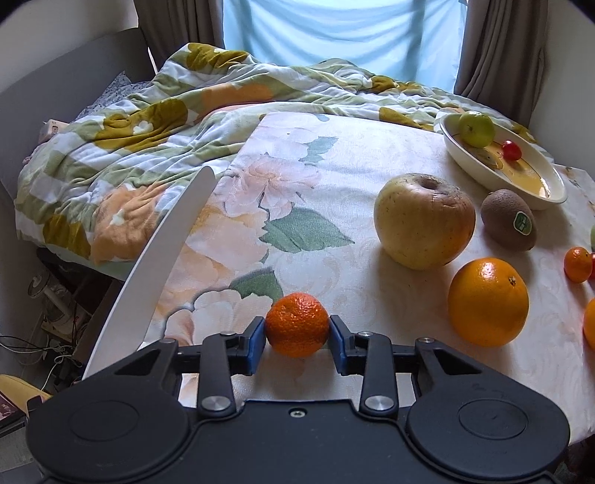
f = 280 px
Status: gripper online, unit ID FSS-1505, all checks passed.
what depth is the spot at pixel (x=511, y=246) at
Approximately 19.1 cm
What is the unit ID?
FSS-1505
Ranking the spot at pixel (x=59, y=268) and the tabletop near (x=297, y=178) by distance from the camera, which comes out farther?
The spot at pixel (x=59, y=268)
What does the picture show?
A gripper holds a small orange fruit over a floral-covered table with other fruit and a white dish, with a bed and a curtained window behind.
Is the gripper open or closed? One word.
Closed
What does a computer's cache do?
It keeps frequently used data close at hand so it can be accessed faster.
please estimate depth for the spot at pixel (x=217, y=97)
Approximately 73.5 cm
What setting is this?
A bedroom
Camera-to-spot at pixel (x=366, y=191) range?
Approximately 24.3 cm
